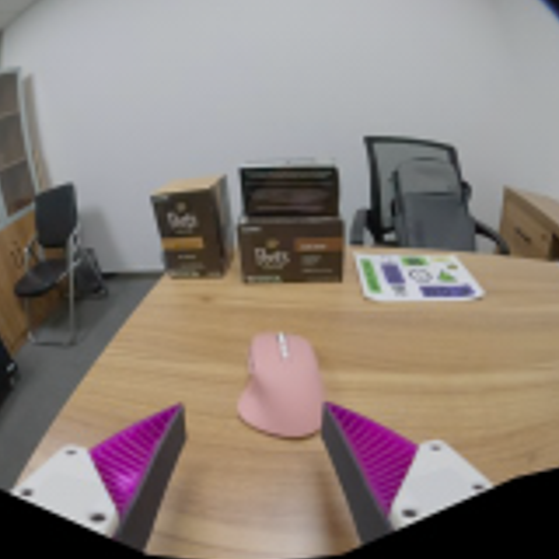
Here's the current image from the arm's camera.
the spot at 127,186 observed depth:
168 cm.
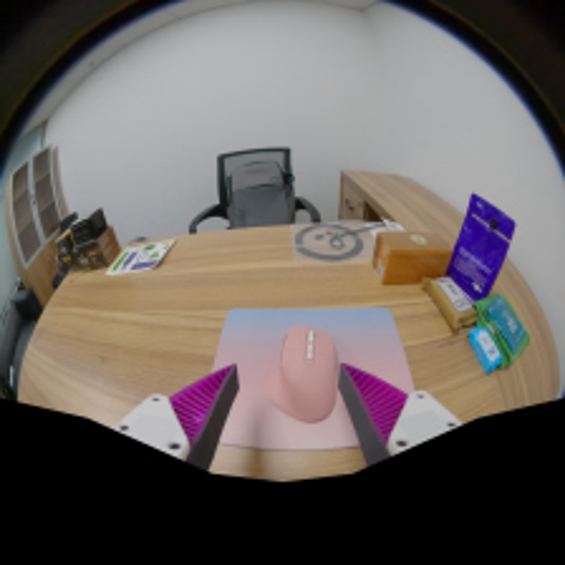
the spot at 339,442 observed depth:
18 cm.
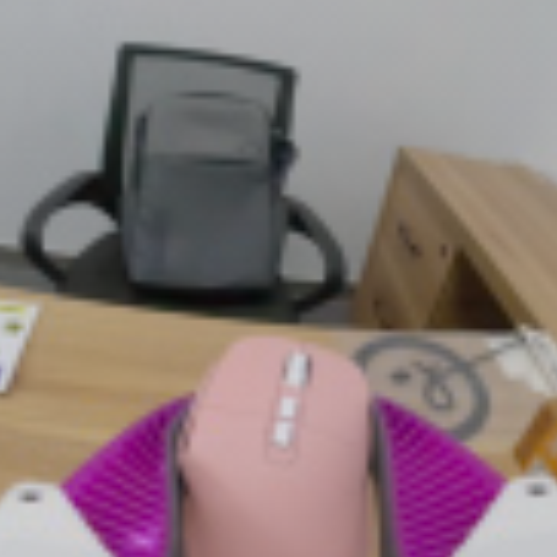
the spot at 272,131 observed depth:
112 cm.
